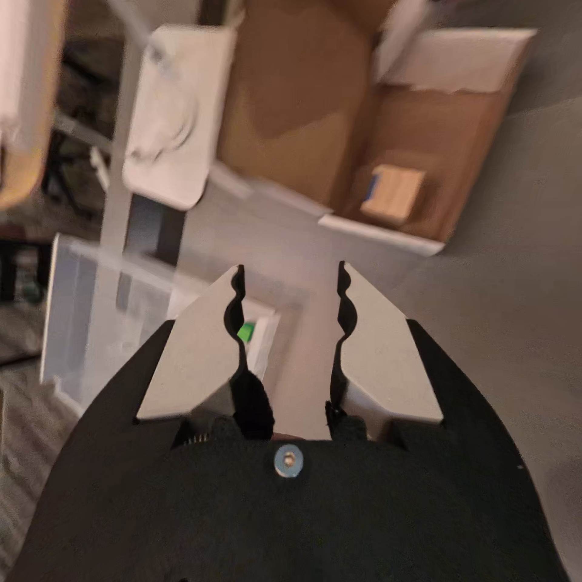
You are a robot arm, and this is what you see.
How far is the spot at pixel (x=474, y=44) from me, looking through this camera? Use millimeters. 180
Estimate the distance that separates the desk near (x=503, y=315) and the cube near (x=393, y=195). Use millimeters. 150
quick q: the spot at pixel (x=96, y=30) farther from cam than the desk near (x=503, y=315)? yes
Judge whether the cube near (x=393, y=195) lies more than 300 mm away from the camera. no
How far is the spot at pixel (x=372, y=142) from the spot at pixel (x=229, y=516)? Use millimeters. 303
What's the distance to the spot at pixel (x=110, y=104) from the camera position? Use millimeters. 1466
